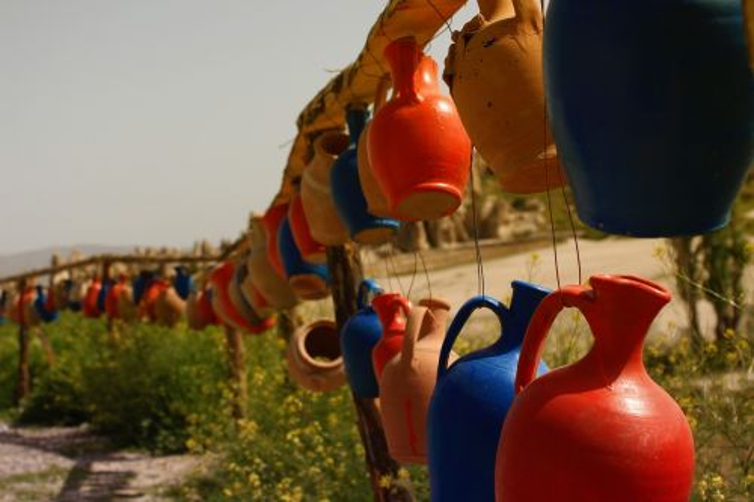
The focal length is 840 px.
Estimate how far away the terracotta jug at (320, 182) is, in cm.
210.2
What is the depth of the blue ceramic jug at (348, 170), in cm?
179.8
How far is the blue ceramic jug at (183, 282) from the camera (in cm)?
507.8
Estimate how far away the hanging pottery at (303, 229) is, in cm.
237.3
